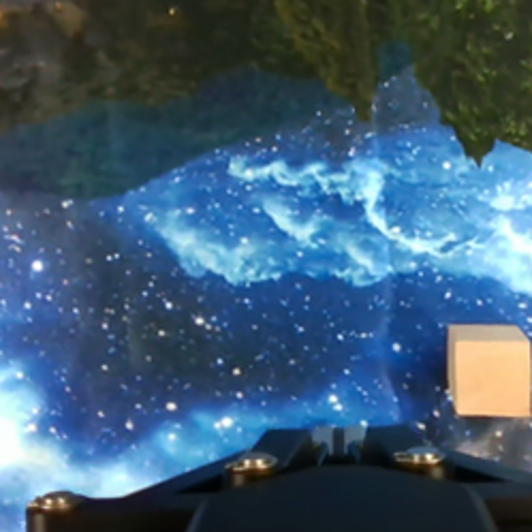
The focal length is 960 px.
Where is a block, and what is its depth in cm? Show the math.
Location: (488, 347)
Endpoints: (449, 371), (530, 371)
Span in the image = 530 − 449 = 81 px
Physical span ≈ 3.2 cm
Depth = focal length × physical span ÷ span in the image = 960 × 3.2 ÷ 81 = 37.9 cm
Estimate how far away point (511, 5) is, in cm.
39.3
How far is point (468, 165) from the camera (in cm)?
39.8
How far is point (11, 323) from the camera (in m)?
0.406
